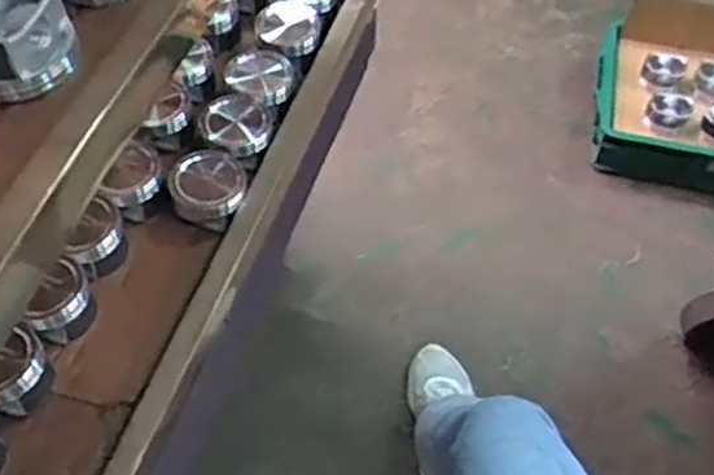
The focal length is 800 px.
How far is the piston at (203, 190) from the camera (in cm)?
81.6
